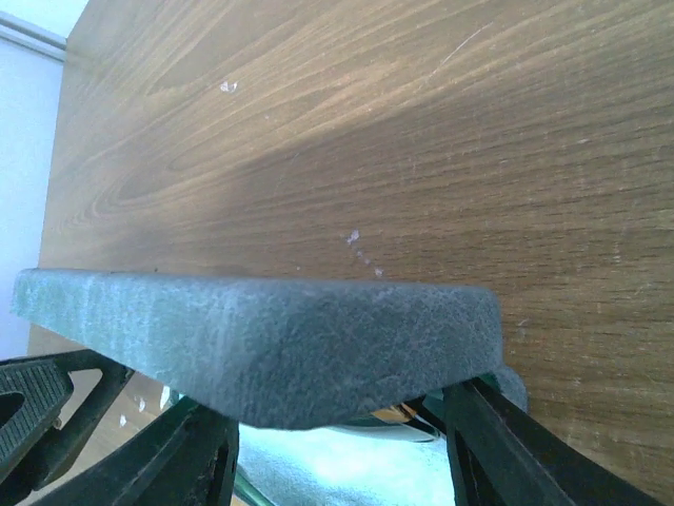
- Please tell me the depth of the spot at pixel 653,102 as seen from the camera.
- 9 cm
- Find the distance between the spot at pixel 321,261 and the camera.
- 16 cm
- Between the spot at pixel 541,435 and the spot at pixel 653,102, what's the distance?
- 8 cm
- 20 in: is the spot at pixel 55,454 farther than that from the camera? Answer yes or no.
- no
